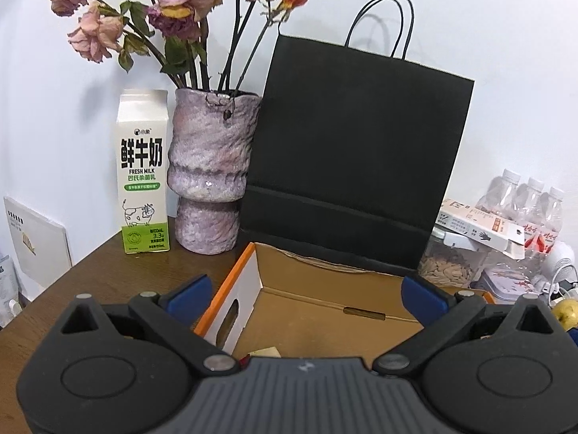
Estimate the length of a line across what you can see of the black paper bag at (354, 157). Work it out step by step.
True size ≈ 25.1 cm
Edges: (254, 135), (448, 179)
Size in the image = √((448 − 254)² + (179 − 135)²) = 199 px
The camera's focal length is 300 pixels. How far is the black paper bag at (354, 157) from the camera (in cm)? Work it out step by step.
Distance from the camera = focal length × true size ÷ size in the image = 300 × 25.1 ÷ 199 = 37.8 cm
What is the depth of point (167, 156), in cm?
38.3
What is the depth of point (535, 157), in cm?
42.1
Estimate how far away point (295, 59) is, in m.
0.334
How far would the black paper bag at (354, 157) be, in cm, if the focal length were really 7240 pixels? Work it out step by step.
Distance from the camera = focal length × true size ÷ size in the image = 7240 × 25.1 ÷ 199 = 913.2 cm
